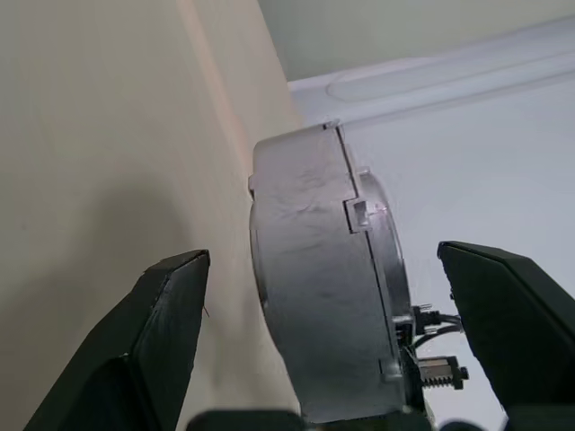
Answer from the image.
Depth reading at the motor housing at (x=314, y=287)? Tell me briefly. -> Roughly 9.2 cm.
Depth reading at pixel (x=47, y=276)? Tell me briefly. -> Roughly 11.6 cm.
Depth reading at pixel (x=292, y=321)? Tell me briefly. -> Roughly 9.3 cm.
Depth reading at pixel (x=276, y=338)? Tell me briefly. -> Roughly 9.4 cm.
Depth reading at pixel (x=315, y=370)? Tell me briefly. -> Roughly 9.6 cm.
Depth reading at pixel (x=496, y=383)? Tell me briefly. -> Roughly 8.1 cm.
